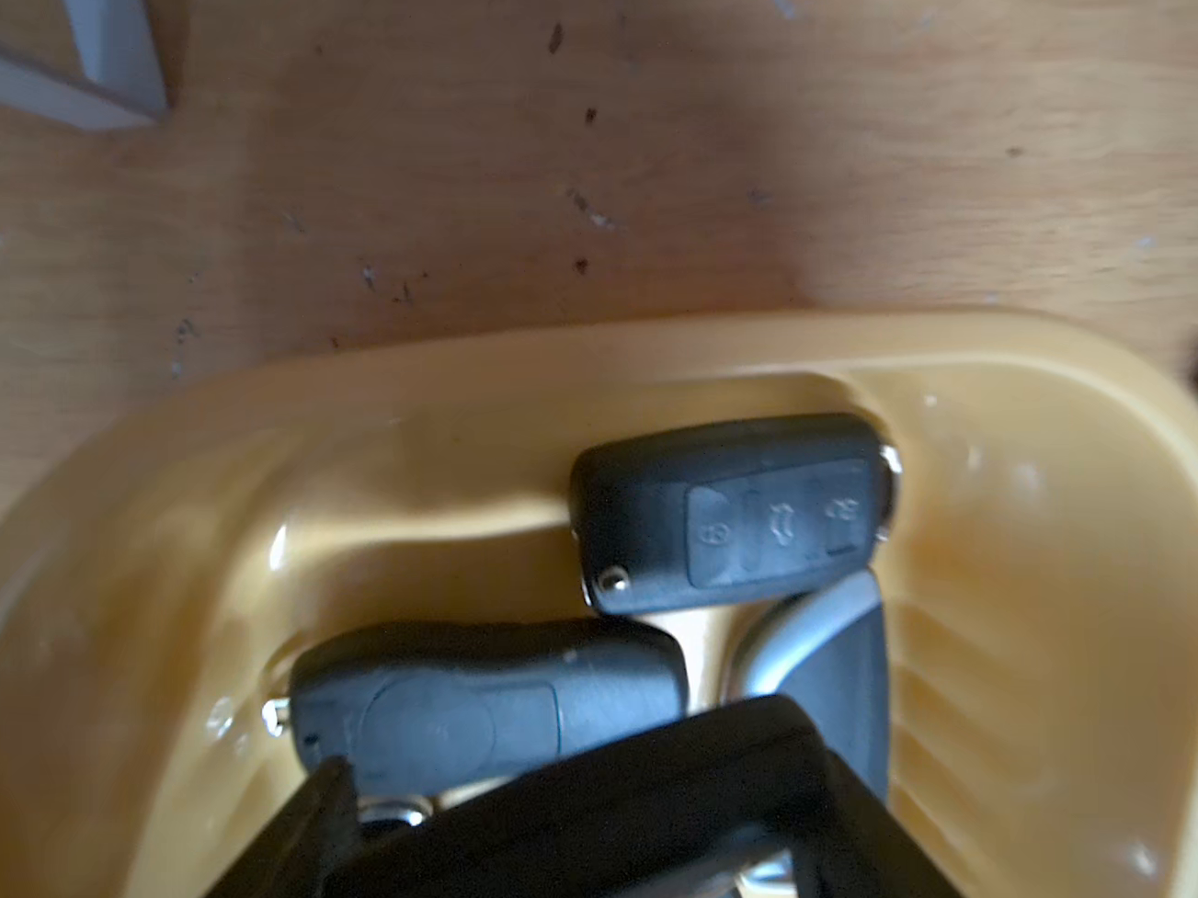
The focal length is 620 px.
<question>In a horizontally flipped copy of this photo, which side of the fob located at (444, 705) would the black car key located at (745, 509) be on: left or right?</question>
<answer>left</answer>
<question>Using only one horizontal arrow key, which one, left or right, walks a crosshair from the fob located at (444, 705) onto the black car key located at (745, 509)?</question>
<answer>right</answer>
